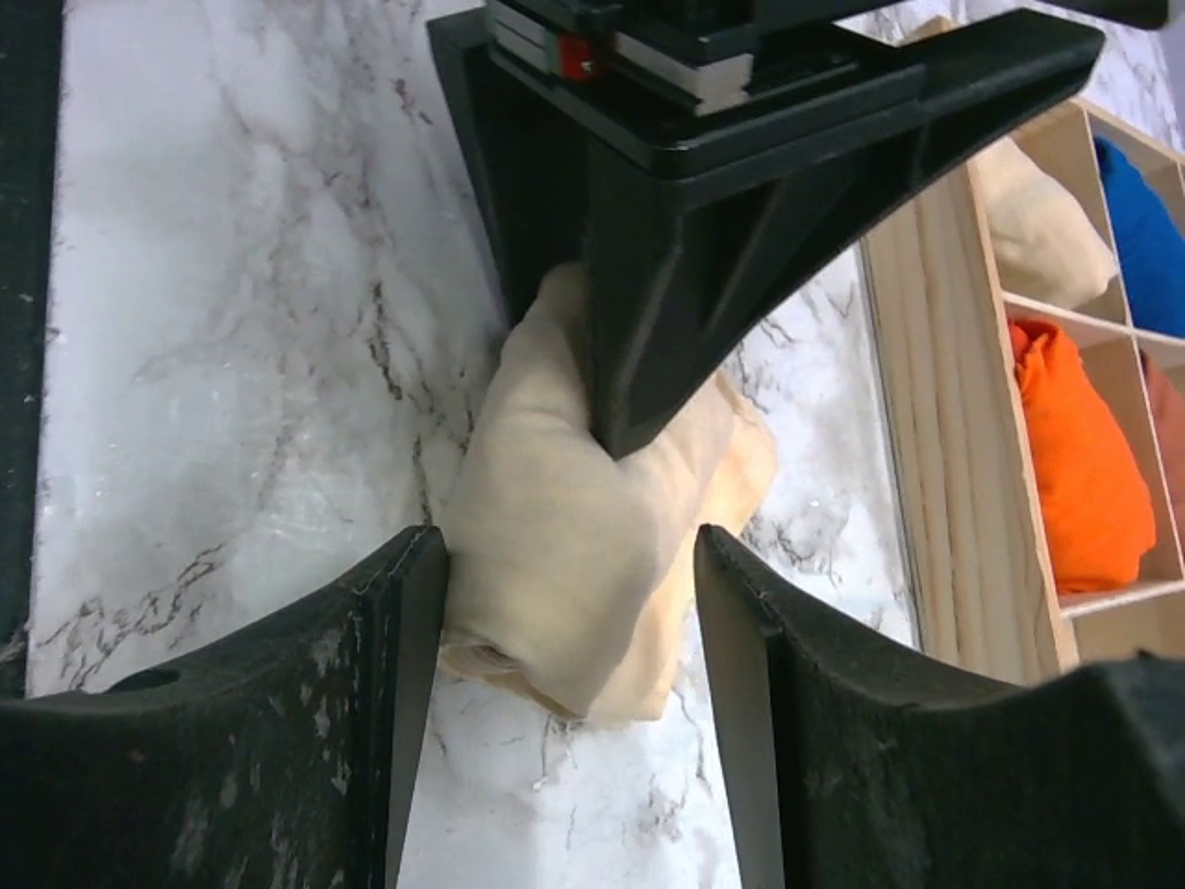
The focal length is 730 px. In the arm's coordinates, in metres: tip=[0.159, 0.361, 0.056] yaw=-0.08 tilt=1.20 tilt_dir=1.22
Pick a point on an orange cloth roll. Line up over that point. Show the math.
Orange cloth roll: at (1093, 489)
Where the gripper would land: (569, 544)
Error right in the picture ~ 0.221 m
Error up in the picture ~ 0.030 m
Picture right, in the arm's axes = (cos(yaw), sin(yaw)) = (cos(-0.08), sin(-0.08)) = (0.997, -0.080)
Picture up, in the arm's axes = (-sin(yaw), cos(yaw)) = (0.080, 0.997)
Move = error right * picture right + error up * picture up = 0.221 * (0.997, -0.080) + 0.030 * (0.080, 0.997) = (0.223, 0.012) m
New position = tip + move = (0.159, 0.361) + (0.223, 0.012) = (0.382, 0.373) m
Length of the move = sqrt(0.223**2 + 0.012**2) = 0.223 m
Already lined up (within 0.02 m)? 0.223 >= 0.02, so no
